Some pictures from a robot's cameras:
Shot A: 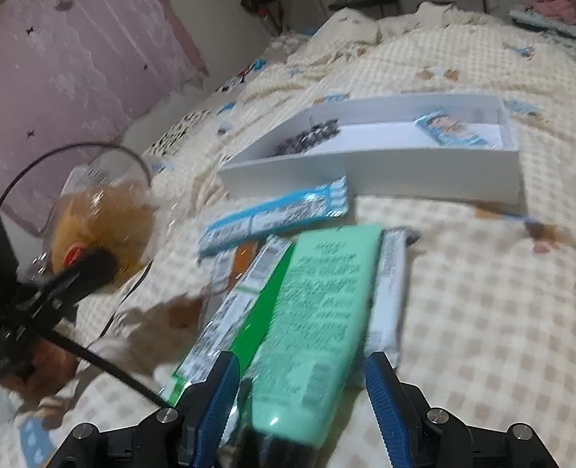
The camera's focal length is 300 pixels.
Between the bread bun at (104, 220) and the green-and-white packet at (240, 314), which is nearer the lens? bread bun
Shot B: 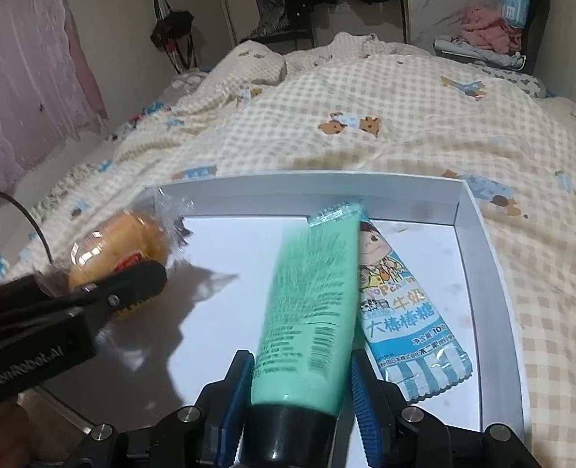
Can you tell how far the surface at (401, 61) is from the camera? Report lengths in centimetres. 40.0
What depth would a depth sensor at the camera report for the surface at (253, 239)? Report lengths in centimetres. 21.4
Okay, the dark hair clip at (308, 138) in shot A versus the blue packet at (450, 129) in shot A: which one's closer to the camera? blue packet
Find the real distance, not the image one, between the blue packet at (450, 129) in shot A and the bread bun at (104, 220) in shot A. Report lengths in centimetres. 29.6
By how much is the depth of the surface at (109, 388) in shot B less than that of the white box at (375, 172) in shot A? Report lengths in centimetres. 7.0
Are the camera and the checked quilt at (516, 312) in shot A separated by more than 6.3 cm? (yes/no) yes
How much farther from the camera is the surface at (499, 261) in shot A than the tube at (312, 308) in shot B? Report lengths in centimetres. 2.1
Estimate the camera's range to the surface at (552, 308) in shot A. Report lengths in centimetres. 10.4
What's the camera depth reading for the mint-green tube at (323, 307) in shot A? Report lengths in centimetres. 12.9
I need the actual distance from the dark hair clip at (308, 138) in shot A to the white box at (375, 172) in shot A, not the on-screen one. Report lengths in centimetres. 16.6
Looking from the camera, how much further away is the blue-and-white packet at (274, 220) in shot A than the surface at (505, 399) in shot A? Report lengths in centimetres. 12.5
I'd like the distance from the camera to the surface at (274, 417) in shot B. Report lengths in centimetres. 8.2
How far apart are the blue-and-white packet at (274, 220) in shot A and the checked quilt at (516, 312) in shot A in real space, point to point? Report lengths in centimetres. 16.2
